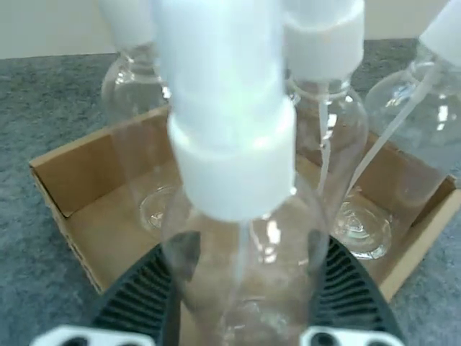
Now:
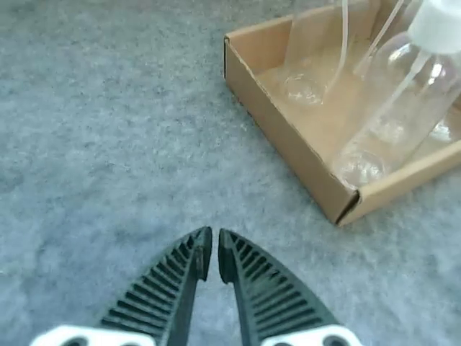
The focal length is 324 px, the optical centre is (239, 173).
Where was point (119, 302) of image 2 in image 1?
on the gripper
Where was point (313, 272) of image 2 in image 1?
out of view
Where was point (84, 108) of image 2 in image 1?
out of view
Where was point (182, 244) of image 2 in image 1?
on the gripper
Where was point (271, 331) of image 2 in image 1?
on the gripper
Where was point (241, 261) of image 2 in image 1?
on the gripper
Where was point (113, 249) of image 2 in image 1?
out of view
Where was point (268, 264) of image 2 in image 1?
on the gripper
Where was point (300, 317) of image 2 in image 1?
on the gripper
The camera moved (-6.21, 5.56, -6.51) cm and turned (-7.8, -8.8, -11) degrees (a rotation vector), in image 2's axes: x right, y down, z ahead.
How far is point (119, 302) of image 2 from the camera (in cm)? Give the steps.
Match in image 1: it moves with the camera, so can't triangulate
Estimated depth ≈ 8.5 cm
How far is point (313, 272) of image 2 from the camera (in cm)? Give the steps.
Match in image 1: out of view, so can't triangulate
Estimated depth ≈ 18.4 cm
